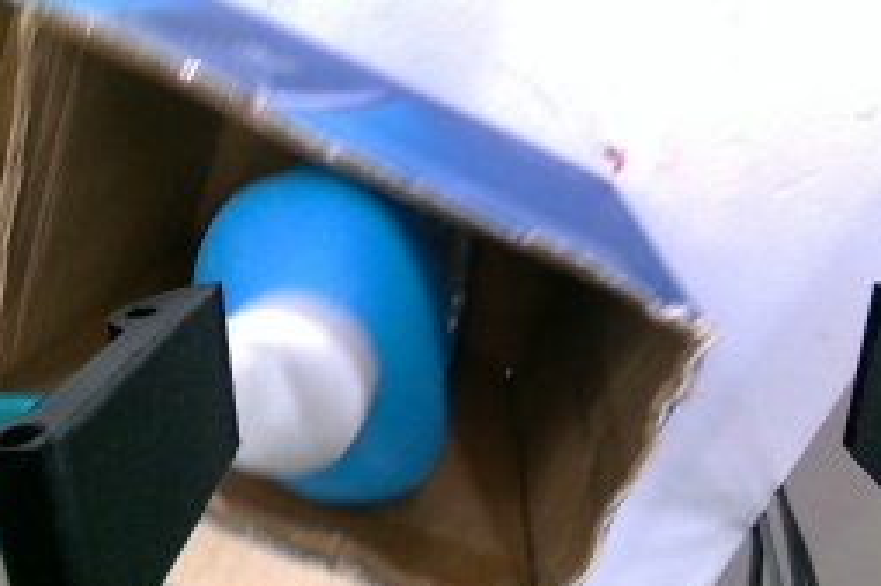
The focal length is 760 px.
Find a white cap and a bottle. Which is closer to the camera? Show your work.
White cap: pixel (303, 362), depth ≈ 13.3 cm
Bottle: pixel (320, 258), depth ≈ 15.5 cm
Depths: 13.3 < 15.5
Closer: white cap
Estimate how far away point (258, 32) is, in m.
0.248
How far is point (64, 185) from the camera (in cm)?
18.3
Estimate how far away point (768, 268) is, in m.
0.330
